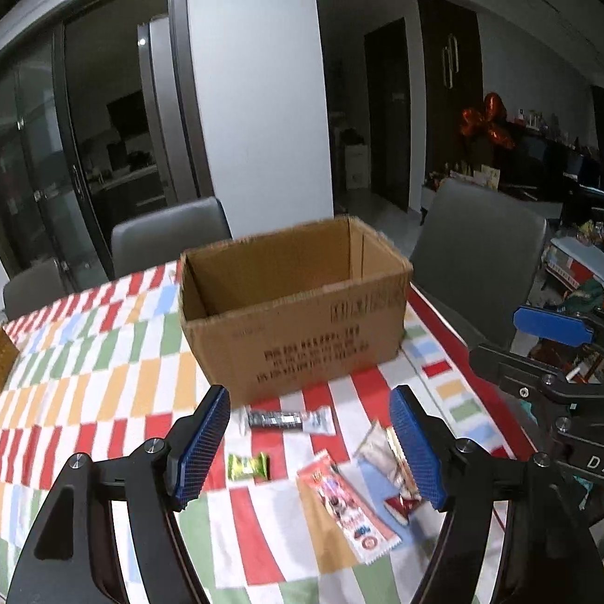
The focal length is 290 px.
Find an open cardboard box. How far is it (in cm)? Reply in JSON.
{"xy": [294, 316], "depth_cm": 25.8}
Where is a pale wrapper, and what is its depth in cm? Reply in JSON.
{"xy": [383, 453], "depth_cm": 24.6}
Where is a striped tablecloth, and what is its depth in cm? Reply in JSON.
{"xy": [81, 400], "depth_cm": 34.2}
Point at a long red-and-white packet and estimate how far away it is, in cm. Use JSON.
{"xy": [345, 507], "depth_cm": 22.4}
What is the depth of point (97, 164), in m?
2.508
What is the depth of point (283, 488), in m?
0.253
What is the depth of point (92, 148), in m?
2.331
